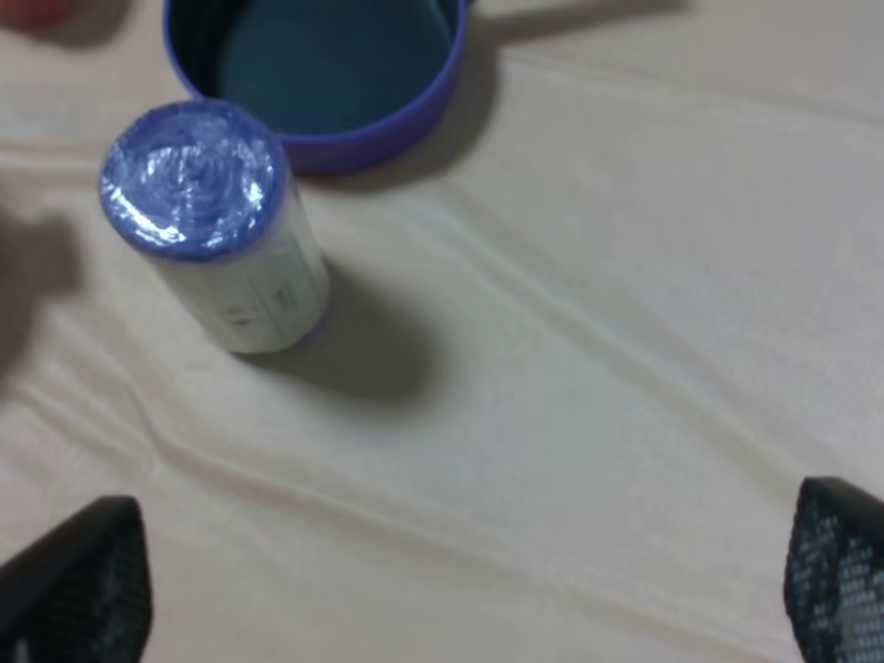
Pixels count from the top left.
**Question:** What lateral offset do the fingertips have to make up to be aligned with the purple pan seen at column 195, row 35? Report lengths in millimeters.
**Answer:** left 122 mm

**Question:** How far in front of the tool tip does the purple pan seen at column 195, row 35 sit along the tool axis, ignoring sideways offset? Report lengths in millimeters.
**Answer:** 336 mm

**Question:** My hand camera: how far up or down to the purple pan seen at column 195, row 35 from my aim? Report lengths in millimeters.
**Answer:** up 53 mm

